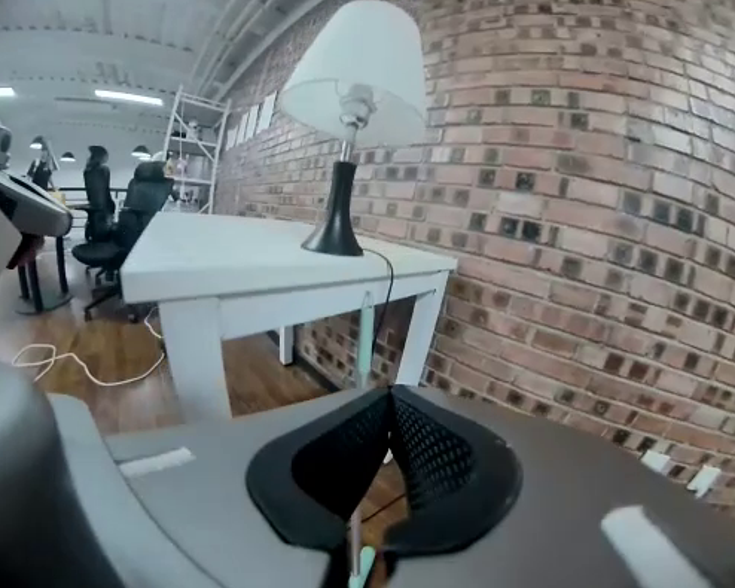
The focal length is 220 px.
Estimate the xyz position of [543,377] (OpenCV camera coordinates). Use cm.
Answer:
(44.6, 22.4, 46.3)

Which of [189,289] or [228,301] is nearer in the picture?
[189,289]

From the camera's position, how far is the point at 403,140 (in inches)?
11.32

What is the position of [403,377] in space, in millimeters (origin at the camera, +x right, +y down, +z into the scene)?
(103, 244, 630)

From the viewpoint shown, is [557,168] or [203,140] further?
[203,140]

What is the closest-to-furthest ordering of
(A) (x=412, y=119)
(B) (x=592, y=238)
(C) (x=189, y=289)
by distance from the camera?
(C) (x=189, y=289) → (A) (x=412, y=119) → (B) (x=592, y=238)

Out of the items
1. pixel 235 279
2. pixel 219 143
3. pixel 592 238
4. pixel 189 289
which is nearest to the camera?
pixel 189 289

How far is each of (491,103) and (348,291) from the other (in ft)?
2.096

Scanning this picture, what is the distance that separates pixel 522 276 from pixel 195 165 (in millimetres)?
3678

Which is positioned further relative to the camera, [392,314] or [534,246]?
[392,314]

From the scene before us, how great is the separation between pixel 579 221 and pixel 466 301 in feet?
1.152

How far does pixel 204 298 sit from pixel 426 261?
364mm

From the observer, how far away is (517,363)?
0.508m

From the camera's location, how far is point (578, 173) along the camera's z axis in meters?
0.344

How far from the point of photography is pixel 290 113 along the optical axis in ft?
0.884

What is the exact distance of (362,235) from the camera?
2.641 ft

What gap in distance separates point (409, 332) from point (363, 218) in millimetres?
447

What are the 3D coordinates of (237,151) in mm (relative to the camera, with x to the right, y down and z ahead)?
(-1207, -1258, 1671)

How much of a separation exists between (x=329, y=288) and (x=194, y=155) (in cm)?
351.2

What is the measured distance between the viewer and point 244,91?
1.614m

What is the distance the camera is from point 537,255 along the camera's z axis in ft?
1.457

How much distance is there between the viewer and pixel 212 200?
221.6 centimetres

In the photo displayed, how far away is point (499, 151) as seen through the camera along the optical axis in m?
0.455
